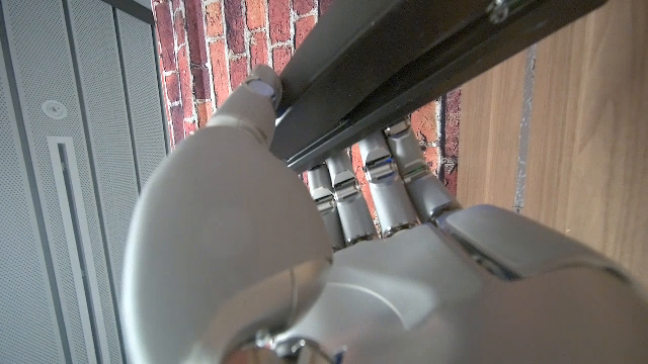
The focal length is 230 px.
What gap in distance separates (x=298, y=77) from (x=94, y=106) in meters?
1.479

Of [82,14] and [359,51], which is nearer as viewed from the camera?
[359,51]

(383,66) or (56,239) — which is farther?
(56,239)

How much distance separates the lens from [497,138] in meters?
0.303

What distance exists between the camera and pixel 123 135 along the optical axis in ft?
3.901

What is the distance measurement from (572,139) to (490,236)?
0.194 m

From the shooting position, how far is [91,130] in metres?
1.074

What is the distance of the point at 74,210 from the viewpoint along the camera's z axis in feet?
3.361

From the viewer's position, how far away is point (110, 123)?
114.3cm

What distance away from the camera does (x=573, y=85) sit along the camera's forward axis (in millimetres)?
177

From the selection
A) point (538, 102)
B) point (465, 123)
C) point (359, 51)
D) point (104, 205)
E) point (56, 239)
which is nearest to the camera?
point (359, 51)

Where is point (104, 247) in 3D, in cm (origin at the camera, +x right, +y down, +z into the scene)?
(-106.9, 27.3, 112.6)

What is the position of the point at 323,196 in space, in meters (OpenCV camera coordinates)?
(0.003, 0.005, 0.133)

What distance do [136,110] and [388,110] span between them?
1.586m

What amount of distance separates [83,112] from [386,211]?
149.8 cm

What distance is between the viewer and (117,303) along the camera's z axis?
1.180 meters

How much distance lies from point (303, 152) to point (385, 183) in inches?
1.95

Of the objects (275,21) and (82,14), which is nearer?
(275,21)

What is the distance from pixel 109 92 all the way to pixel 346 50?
5.078 ft

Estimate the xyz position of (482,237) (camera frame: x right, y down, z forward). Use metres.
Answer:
(0.047, 0.013, 0.064)

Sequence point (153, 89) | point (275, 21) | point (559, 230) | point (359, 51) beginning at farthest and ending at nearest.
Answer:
point (153, 89)
point (275, 21)
point (559, 230)
point (359, 51)

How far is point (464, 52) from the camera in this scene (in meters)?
0.084

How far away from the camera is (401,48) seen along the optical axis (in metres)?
0.083
